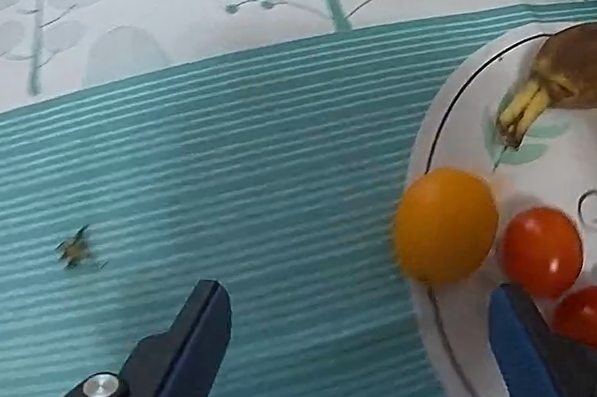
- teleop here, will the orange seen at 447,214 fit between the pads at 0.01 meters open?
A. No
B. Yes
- A
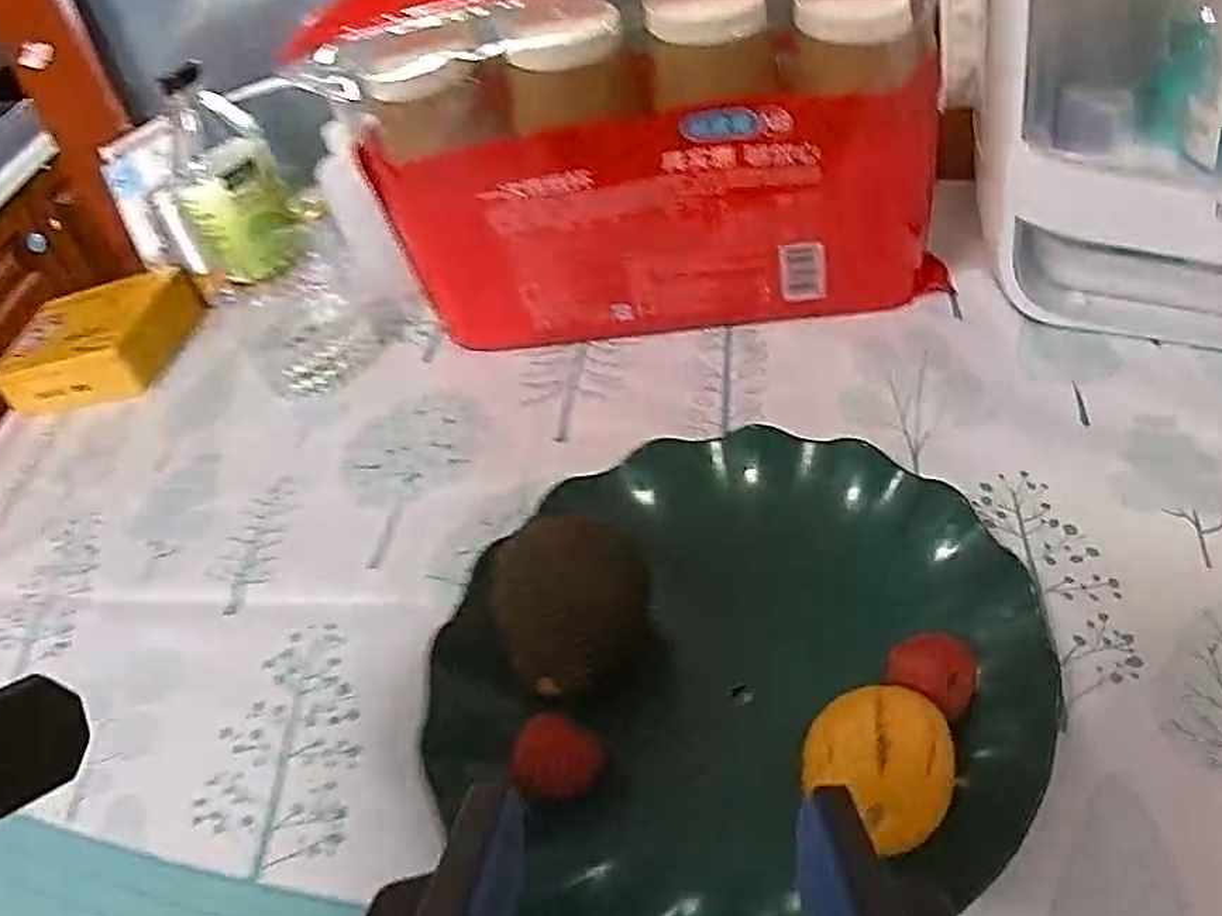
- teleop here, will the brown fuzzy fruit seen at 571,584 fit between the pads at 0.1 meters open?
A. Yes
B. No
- A
